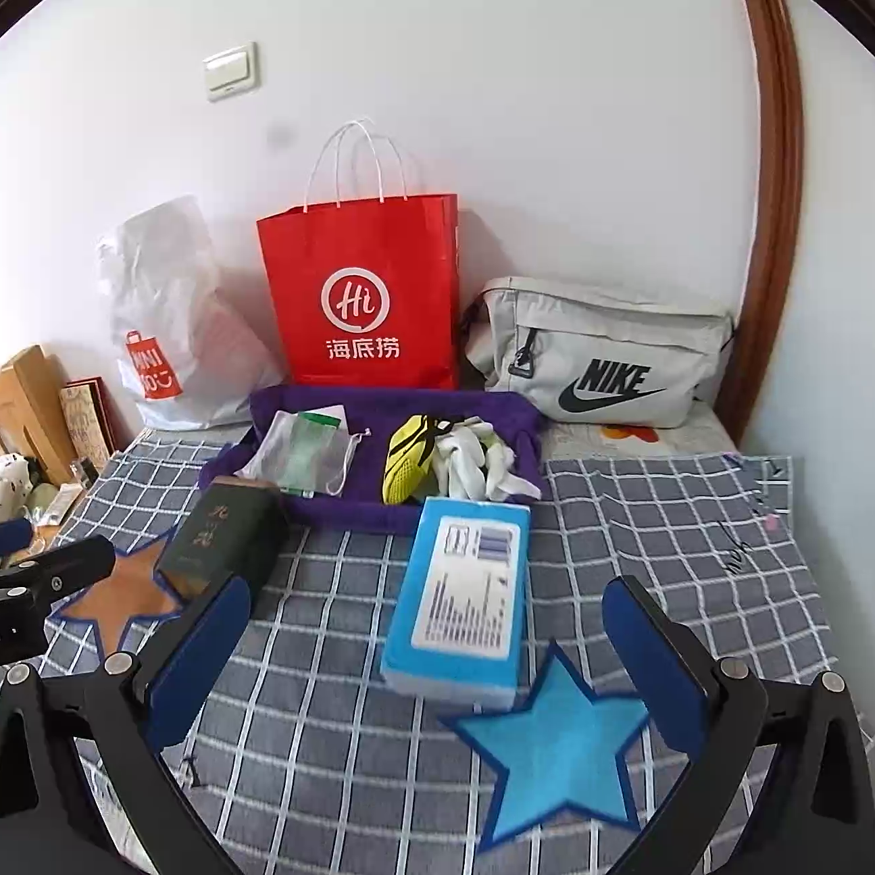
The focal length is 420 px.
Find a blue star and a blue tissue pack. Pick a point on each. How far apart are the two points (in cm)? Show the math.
Blue star: at (555, 754), depth ≈ 22.5 cm
Blue tissue pack: at (453, 644), depth ≈ 24.9 cm
Difference in the image plane ≈ 11.1 cm
Depth difference = 24.9 - 22.5 = 2.4 cm
Straight-line distance = √(difference in the image plane² + depth difference²) = √(11.1² + 2.4²) = 11.4 cm
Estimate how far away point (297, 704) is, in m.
0.27
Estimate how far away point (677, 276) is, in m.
0.51
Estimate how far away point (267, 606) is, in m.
0.33
